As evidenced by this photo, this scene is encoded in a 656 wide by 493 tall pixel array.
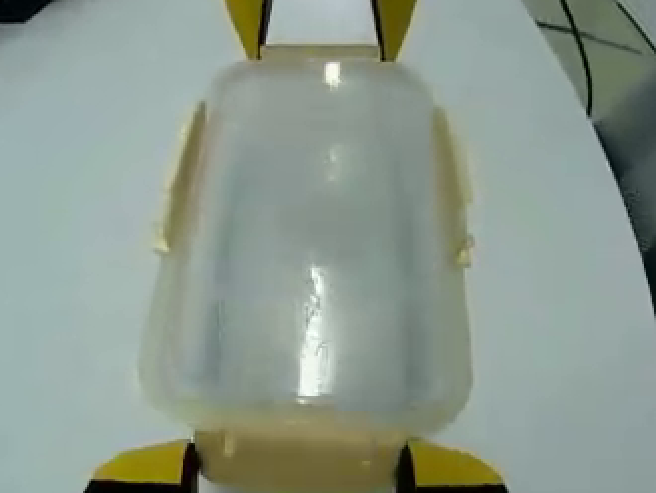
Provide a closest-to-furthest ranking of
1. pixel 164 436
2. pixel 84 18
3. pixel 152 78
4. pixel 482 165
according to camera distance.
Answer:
pixel 164 436, pixel 482 165, pixel 152 78, pixel 84 18

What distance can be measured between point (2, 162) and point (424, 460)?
374 millimetres

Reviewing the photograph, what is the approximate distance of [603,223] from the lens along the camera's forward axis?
243 millimetres

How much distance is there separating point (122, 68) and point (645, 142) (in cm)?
44.8

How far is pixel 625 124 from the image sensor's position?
0.27 m

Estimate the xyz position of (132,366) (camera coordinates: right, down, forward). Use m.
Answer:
(-0.103, 0.064, 0.200)

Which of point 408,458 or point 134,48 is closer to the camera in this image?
point 408,458

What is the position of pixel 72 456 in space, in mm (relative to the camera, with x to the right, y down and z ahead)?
(-134, 112, 174)

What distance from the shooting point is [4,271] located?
22.6 centimetres

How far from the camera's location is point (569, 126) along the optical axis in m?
0.29

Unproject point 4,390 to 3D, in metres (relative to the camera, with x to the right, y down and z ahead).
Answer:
(-0.193, 0.088, 0.188)

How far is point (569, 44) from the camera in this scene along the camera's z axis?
172.1cm

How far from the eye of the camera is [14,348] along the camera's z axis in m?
0.20

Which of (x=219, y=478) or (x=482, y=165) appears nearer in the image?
(x=219, y=478)

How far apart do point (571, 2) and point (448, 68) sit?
2.54m

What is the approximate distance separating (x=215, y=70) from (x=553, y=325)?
305 millimetres

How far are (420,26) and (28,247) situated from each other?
0.37 meters

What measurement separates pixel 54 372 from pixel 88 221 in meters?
0.10

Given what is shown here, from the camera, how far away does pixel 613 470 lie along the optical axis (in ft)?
0.55

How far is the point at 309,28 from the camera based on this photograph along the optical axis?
34.0 centimetres

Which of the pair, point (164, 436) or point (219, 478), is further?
point (164, 436)

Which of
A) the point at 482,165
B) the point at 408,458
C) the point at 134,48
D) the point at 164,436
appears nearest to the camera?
the point at 408,458

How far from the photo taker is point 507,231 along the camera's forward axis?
0.24 m
